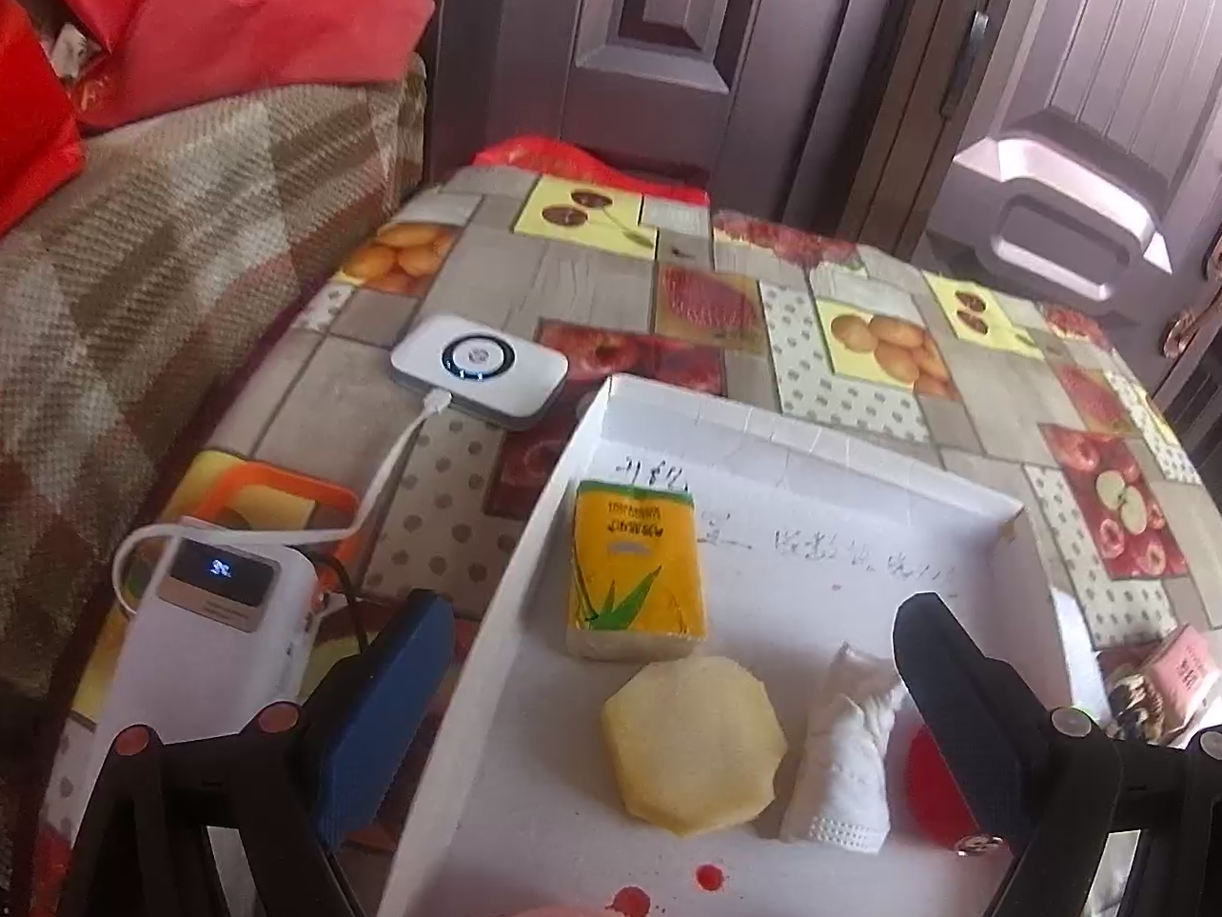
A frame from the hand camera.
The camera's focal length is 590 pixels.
Operator: The white power bank located at 215,635 — depth? No need to be exact.
Robot: approx. 153 mm
Operator: Before I do anything, I need to know how wide the yellow tissue pack located at 636,573 is. No need to be exact.
Robot: approx. 51 mm
Operator: As seen in the photo, which lies farther from the camera: the pale octagonal sponge located at 693,745 or the yellow tissue pack located at 636,573?
Robot: the yellow tissue pack
Operator: For my depth test, please say which of the apple located at 931,778 and the white tray located at 815,445 is the farther object.
Robot: the white tray
Operator: Compute the depth of the rolled white cloth located at 845,754 in camera coordinates. No need to be exact.
Robot: approx. 184 mm
